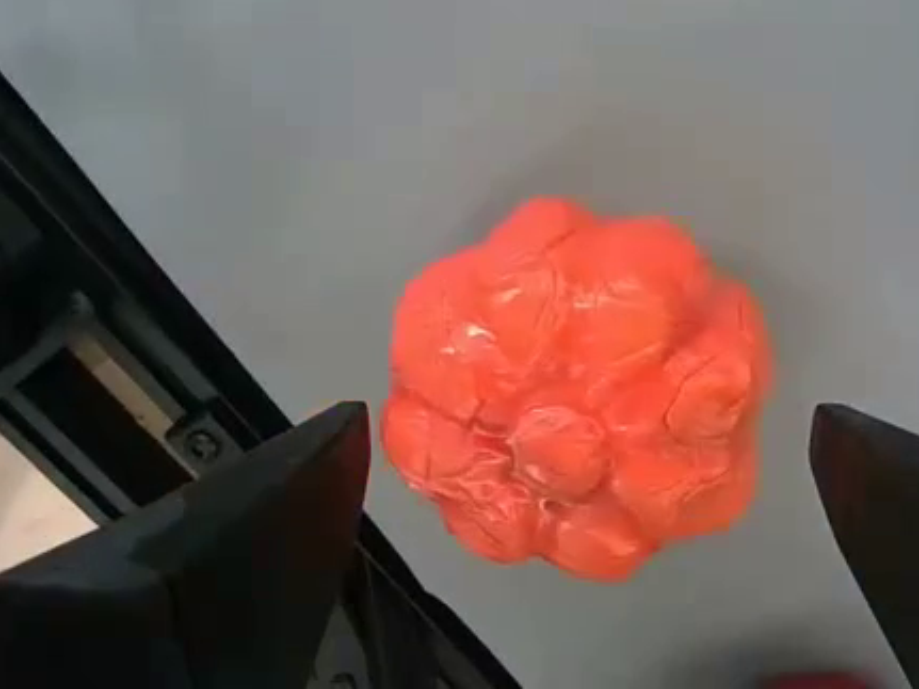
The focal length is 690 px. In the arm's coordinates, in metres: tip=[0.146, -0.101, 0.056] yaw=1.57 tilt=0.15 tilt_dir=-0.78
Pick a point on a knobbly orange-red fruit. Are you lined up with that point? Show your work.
Knobbly orange-red fruit: pixel (576, 391)
Where the gripper would land: (595, 413)
Offset right in the picture ≈ -0.003 m
Offset up in the picture ≈ 0.002 m
Picture right, in the arm's axes = (cos(yaw), sin(yaw)) = (cos(1.57), sin(1.57)) = (0.001, 1.000)
Picture up, in the arm's axes = (-sin(yaw), cos(yaw)) = (-1.000, 0.001)
Move = offset right × picture right + offset up × picture up = -0.003 × (0.001, 1.000) + 0.002 × (-1.000, 0.001) = (-0.002, -0.003) m
New position = tip + move = (0.146, -0.101) + (-0.002, -0.003) = (0.144, -0.104) m
Length of the move = √((-0.002)² + (-0.003)²) = 0.004 m
Lined up (within 0.02 m)? 0.004 < 0.02, so yes
